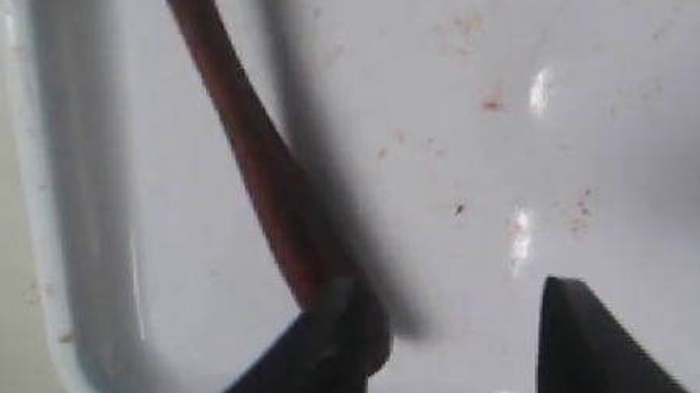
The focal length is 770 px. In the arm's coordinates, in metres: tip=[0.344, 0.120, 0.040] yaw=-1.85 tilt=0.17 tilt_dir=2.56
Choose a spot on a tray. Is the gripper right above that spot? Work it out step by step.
Tray: pixel (625, 38)
Going straight down, the gripper lands at: (468, 155)
Error right in the picture ≈ 0.030 m
Error up in the picture ≈ 0.027 m
Picture right, in the arm's axes = (cos(yaw), sin(yaw)) = (cos(-1.85), sin(-1.85)) = (-0.276, -0.961)
Picture up, in the arm's axes = (-sin(yaw), cos(yaw)) = (0.961, -0.276)
Move = error right × picture right + error up × picture up = 0.030 × (-0.276, -0.961) + 0.027 × (0.961, -0.276) = (0.018, -0.036) m
New position = tip + move = (0.344, 0.120) + (0.018, -0.036) = (0.362, 0.084) m
Distance to move = √(0.018² + (-0.036)²) = 0.040 m
Lined up (within 0.02 m)? 0.040 ≥ 0.02, so no
